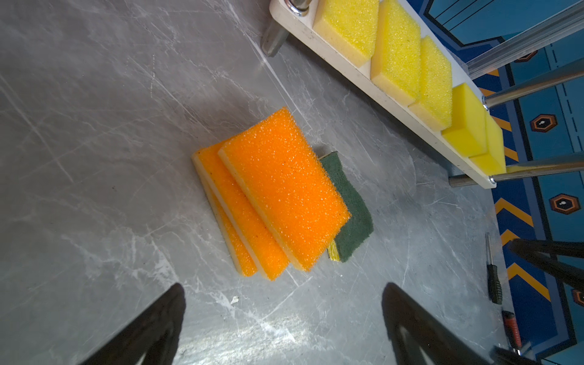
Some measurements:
(1) Would it be correct to say the orange-topped sponge at x=270, y=160 sits farther from the lens than the green-topped sponge at x=357, y=228?
Solution: No
(2) Rebuilding this photo as paper cutout layers, should the green-topped sponge at x=357, y=228 be placed behind the orange-topped sponge at x=270, y=160?
Solution: Yes
